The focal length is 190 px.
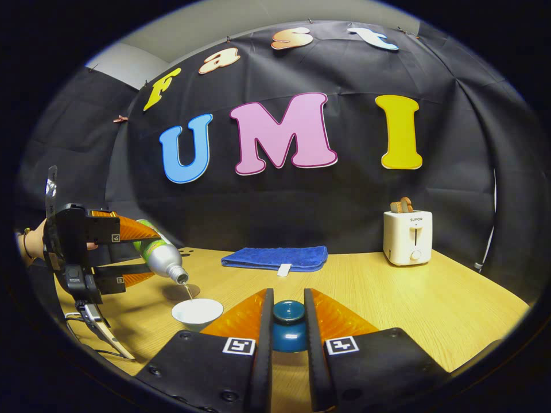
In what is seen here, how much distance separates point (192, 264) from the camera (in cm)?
63.9

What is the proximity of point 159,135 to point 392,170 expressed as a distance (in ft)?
3.778

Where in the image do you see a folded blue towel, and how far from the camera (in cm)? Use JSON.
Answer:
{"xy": [276, 258], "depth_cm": 59.9}

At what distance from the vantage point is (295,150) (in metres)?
0.611

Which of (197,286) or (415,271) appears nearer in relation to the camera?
(415,271)

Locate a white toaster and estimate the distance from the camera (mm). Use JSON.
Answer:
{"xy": [408, 236], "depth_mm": 364}

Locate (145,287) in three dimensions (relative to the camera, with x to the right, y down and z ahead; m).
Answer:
(-0.376, 0.253, 0.381)

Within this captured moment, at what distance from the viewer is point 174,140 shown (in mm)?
797

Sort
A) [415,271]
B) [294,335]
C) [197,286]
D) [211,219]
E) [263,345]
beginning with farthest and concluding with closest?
[211,219] → [197,286] → [415,271] → [294,335] → [263,345]

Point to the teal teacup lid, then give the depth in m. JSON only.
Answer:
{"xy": [288, 326], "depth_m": 0.091}

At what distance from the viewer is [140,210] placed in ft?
3.147

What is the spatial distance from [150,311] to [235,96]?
2.958ft

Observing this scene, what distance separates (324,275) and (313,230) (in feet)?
0.756

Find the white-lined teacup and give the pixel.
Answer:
[197,312]

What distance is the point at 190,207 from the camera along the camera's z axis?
31.93 inches

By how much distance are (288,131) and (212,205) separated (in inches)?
18.06

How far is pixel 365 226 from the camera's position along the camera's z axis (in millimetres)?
587

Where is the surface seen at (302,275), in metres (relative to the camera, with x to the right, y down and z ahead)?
(0.072, 0.216, 0.474)

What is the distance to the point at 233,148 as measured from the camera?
2.292 ft

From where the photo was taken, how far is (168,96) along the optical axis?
2.714ft

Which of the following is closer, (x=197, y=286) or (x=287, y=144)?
(x=197, y=286)
